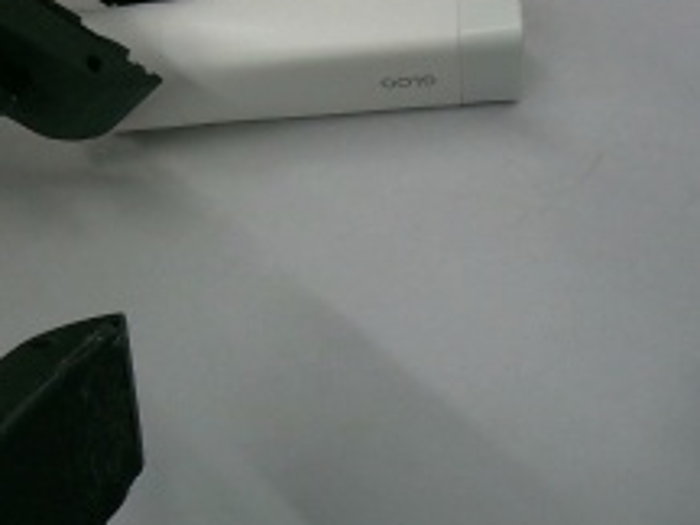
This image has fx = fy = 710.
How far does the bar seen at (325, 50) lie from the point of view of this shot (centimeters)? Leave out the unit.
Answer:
13.1
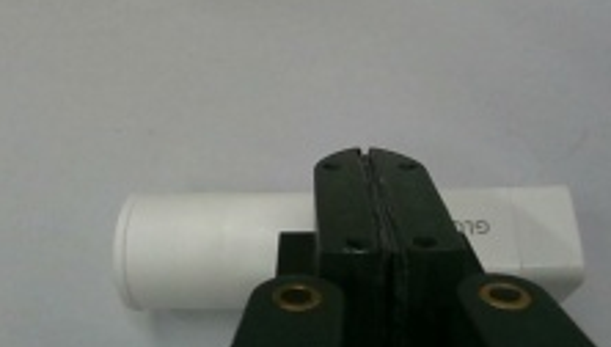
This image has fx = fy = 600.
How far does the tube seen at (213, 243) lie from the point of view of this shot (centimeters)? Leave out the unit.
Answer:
10.6
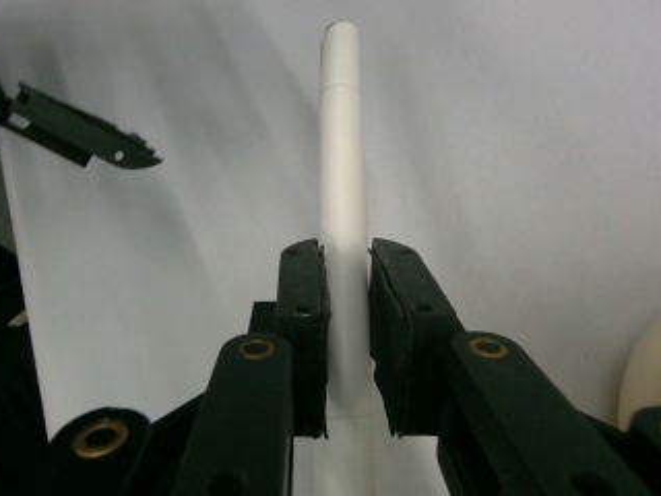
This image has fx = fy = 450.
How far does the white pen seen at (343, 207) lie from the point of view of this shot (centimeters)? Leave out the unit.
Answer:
9.6
